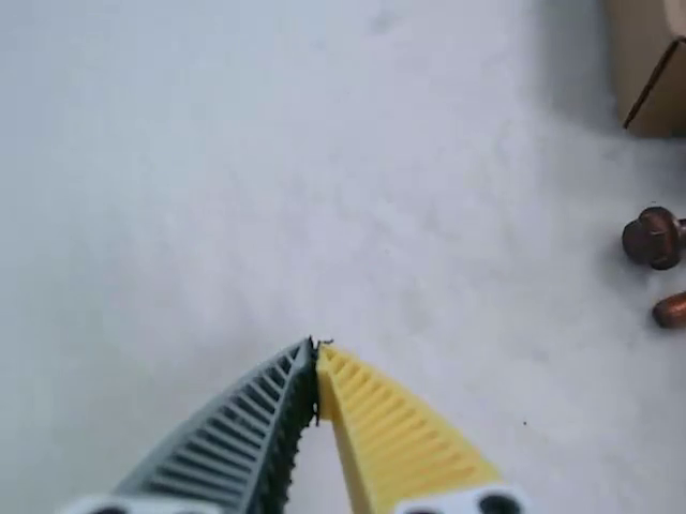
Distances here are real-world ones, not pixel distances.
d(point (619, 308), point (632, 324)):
0.7cm.
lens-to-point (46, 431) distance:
16.6cm.
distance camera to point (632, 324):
17.1cm.
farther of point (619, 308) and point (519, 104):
Point (519, 104).
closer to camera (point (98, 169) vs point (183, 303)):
Point (183, 303).
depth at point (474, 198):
19.7cm.
